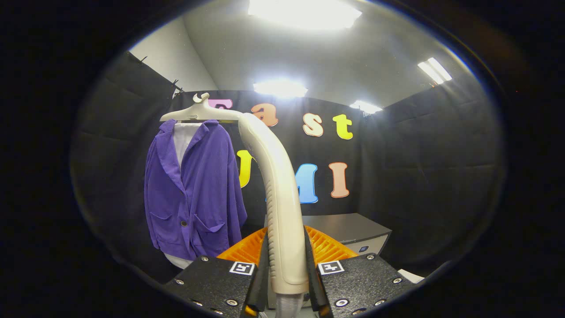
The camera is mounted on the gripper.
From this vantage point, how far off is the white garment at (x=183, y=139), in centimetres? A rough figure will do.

Depth: 40 cm.

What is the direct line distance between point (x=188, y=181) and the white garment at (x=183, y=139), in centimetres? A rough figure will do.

~17 cm

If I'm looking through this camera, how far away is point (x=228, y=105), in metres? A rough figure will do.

It's 0.98 m away.

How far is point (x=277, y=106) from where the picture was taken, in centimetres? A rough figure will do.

It's about 108 cm away.

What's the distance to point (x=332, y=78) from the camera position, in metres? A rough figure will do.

The depth is 2.30 m.

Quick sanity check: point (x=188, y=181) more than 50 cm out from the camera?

nope

